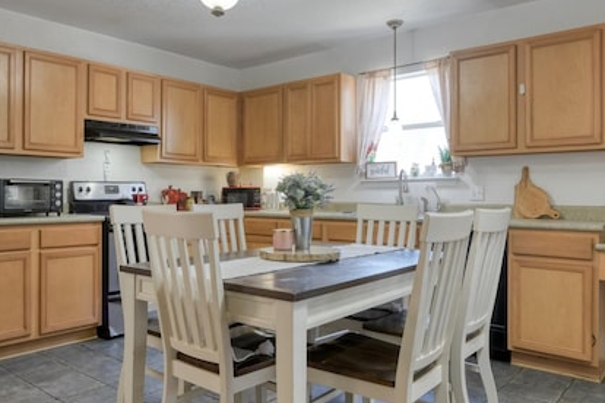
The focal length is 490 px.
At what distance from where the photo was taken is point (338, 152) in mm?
4447

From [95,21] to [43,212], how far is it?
1.60 metres

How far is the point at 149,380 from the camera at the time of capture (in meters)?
2.82

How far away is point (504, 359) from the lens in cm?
332

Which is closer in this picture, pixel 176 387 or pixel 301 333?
pixel 301 333

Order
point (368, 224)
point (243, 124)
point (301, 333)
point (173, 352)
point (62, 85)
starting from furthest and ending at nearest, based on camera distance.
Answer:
point (243, 124), point (62, 85), point (368, 224), point (173, 352), point (301, 333)

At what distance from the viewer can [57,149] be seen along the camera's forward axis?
370cm

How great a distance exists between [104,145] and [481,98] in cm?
313

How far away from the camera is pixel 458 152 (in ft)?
12.4

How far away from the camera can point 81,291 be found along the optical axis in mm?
3543

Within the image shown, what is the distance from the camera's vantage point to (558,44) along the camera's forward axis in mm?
3329

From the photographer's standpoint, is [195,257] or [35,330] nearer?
[195,257]

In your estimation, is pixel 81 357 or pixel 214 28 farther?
pixel 214 28

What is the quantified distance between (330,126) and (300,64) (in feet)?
3.15

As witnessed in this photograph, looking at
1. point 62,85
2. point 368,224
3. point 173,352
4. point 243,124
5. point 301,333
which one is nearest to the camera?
point 301,333

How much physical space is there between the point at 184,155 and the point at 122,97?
806 millimetres

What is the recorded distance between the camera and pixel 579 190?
3514 millimetres

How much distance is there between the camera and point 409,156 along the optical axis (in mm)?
4350

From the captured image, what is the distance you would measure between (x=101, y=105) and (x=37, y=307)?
1.68 m

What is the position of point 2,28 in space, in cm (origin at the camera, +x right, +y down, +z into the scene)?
(-227, -131, 363)

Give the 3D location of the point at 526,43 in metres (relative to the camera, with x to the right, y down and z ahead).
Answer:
(1.52, -1.08, 3.45)

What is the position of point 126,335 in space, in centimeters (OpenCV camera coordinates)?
(-75, 57, 206)

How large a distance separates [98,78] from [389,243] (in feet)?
8.88
